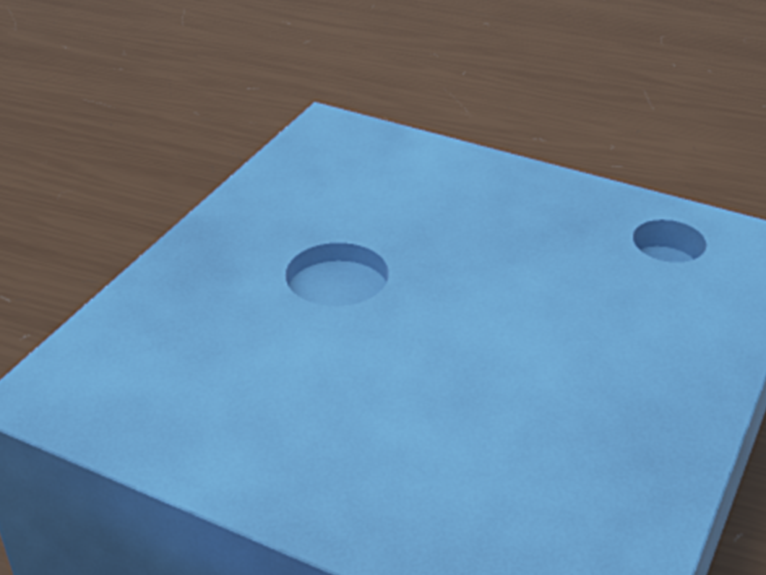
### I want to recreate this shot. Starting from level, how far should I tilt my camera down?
About 38 deg.

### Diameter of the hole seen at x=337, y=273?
About 3 cm.

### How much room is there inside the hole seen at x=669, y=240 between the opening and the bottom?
About 1 cm.

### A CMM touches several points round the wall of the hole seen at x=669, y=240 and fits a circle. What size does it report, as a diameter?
About 2 cm.

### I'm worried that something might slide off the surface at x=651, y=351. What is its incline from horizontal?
About 0 deg.

